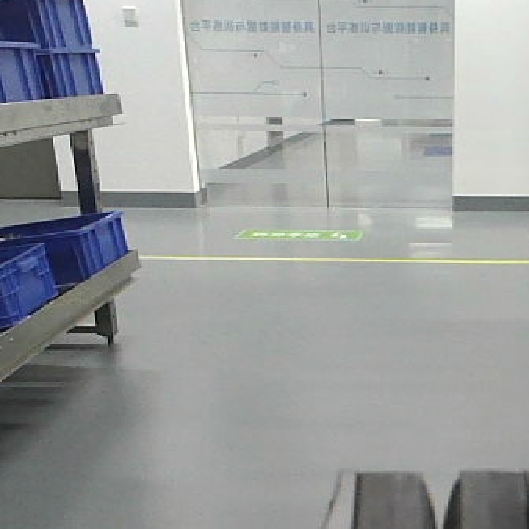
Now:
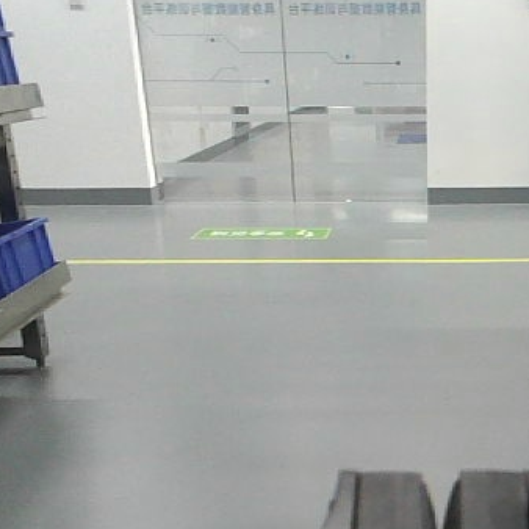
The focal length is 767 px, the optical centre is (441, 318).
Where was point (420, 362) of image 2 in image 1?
[446, 347]
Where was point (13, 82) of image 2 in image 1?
[98, 92]
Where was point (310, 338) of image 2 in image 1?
[346, 326]
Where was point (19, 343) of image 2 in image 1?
[93, 322]
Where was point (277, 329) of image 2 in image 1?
[317, 317]
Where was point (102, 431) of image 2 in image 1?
[169, 396]
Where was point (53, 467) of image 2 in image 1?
[130, 423]
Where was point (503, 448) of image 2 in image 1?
[519, 417]
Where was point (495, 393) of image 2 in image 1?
[513, 374]
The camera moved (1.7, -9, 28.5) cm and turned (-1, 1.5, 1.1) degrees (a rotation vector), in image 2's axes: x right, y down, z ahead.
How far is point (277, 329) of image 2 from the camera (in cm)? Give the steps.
Match in image 1: (317, 317)
Lens distortion: small
With the camera's turn undone = (317, 317) rotated by (1, -1.5, -1.1) degrees = (296, 306)
Parallax in y = 306 − 329 = -23 px
Pixels from centre = 306 − 318 = -12 px
Depth = (focal length × move down − pixels from centre × move ahead) ÷ parallax = (767 × (-9) − (-12) × 28.5) ÷ (-23) = (-6903 − (-342)) ÷ (-23) = -6561 ÷ (-23) = 285.3 cm
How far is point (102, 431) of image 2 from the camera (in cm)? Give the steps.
Match in image 1: (169, 396)
Lens distortion: small
With the camera's turn undone = (169, 396) rotated by (1, -1.5, -1.1) degrees = (148, 389)
Parallax in x = 148 − 102 = 46 px
Pixels from centre = 148 − 441 = -293 px
Depth = (focal length × move right − pixels from centre × move ahead) ÷ parallax = (767 × 1.7 − (-293) × 28.5) ÷ 46 = (1303.9 − (-8350.5)) ÷ 46 = 9654.4 ÷ 46 = 209.9 cm
